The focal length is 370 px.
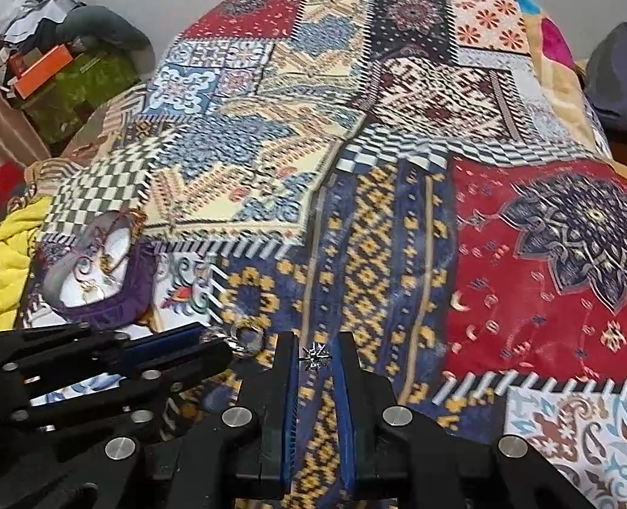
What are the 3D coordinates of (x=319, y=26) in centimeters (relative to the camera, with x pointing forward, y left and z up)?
(58.7, -1.2, 41.1)

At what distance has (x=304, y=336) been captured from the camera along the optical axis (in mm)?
225

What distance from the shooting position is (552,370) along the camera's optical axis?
13.6cm

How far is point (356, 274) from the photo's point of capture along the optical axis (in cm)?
22.5

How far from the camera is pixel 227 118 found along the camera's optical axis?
379 mm

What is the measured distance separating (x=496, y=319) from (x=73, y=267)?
1.040ft

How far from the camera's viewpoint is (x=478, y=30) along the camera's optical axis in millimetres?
497

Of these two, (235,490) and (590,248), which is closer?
(235,490)

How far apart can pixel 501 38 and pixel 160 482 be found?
2.232 feet

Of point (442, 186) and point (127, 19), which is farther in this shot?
point (127, 19)

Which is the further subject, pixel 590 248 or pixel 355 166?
pixel 355 166

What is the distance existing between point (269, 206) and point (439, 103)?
0.335 meters

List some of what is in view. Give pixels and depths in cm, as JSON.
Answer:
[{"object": "small star stud", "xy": [316, 357], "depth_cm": 21.6}]

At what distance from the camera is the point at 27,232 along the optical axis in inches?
19.71

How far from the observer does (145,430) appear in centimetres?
11.5

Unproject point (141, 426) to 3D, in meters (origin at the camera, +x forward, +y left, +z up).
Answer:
(0.115, 0.062, -0.062)

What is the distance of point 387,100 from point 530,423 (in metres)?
0.455

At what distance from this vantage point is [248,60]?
1.957 ft
